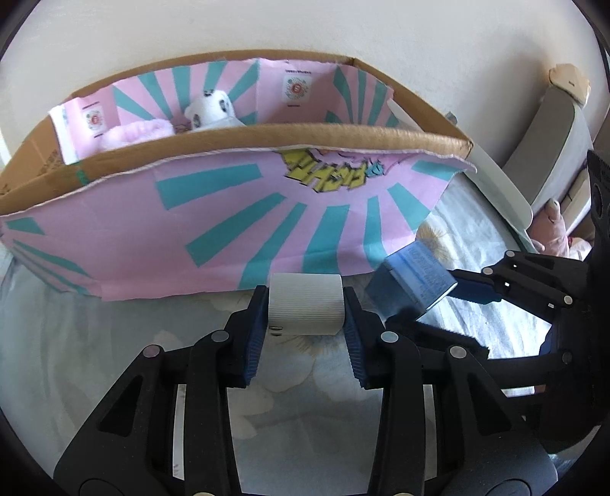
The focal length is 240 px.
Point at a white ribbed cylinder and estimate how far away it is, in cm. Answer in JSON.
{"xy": [305, 305], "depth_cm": 10.6}
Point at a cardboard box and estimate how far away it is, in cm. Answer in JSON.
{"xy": [343, 131], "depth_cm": 8.7}
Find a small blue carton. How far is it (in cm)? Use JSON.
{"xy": [411, 278], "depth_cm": 12.6}
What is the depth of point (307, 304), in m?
0.106
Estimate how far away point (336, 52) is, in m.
0.190
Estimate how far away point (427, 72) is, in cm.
21.8
